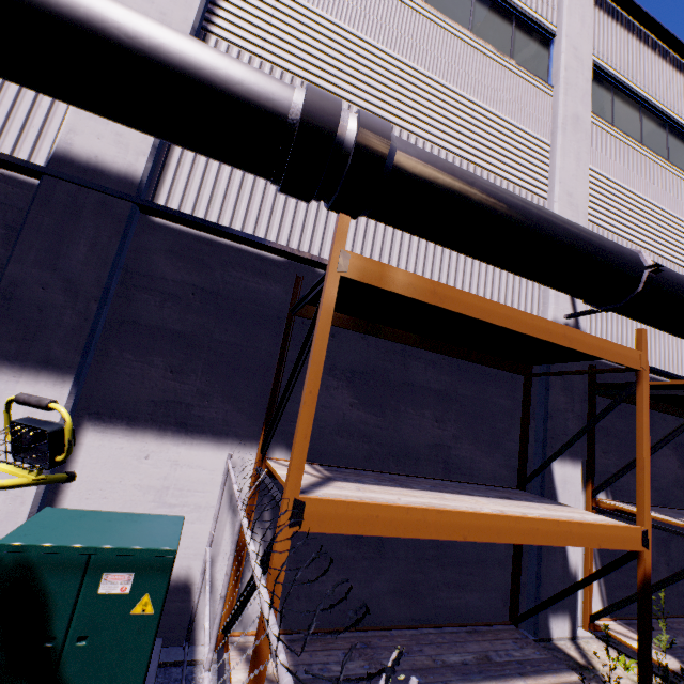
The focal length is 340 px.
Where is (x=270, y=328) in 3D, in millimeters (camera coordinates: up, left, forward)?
(188, 1000, 4812)

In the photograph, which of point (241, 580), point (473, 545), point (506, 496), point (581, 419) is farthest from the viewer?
point (581, 419)

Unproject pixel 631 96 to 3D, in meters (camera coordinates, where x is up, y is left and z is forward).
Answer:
(6.59, -7.77, 9.20)

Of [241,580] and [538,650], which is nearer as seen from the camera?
[241,580]

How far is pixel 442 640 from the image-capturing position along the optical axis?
4676 millimetres

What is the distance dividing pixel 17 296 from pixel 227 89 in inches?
123

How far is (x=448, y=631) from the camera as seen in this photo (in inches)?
194

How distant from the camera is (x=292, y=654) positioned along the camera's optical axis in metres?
3.91

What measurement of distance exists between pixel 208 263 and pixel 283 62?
3.61 meters

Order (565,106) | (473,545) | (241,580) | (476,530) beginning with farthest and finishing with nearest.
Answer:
(565,106)
(473,545)
(241,580)
(476,530)

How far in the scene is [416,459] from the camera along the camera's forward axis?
5.35 meters

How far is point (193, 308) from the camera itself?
449 cm

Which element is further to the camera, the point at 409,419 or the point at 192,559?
the point at 409,419

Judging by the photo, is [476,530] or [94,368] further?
[94,368]

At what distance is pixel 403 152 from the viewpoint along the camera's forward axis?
4066mm

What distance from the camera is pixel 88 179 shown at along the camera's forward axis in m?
4.07

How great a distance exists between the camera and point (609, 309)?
589cm

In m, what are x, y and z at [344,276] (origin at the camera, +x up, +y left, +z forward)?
(0.61, -0.02, 3.19)

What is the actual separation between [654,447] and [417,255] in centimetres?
509

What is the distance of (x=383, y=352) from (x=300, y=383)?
4.63ft

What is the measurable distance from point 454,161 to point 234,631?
8.08 meters

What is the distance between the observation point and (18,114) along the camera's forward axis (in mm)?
4090

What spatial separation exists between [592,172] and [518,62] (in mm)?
3020
